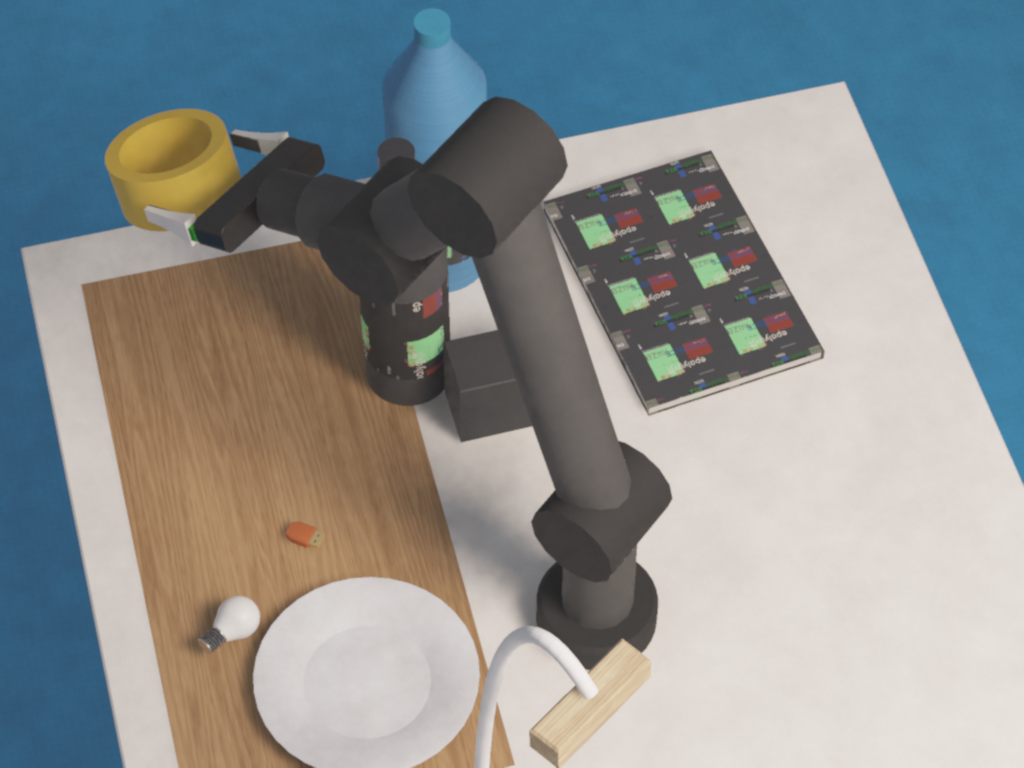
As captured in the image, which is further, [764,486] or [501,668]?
[764,486]

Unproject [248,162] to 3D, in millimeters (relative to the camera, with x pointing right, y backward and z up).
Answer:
(-366, -3683, 308)

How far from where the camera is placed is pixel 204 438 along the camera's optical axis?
230.6 centimetres

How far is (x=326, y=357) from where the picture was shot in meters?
2.36

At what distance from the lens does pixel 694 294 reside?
2.38 metres

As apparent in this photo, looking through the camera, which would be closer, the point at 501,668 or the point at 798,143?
the point at 501,668

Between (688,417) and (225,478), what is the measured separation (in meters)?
0.41

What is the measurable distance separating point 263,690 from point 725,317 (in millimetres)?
544

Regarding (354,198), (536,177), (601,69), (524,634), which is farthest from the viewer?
(601,69)

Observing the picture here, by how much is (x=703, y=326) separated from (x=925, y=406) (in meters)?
0.21

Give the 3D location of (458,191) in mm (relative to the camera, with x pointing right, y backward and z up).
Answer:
(-36, -1783, 129)

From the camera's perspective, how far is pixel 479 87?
2.22 metres

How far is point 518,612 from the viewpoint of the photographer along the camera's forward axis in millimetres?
2208

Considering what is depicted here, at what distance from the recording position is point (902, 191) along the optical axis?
365.3cm

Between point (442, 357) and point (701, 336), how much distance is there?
0.24 meters

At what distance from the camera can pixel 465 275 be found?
7.831 feet

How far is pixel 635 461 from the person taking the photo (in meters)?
2.04

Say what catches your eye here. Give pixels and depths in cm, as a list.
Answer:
- book (682,282): 238.9 cm
- bulb (231,623): 216.7 cm
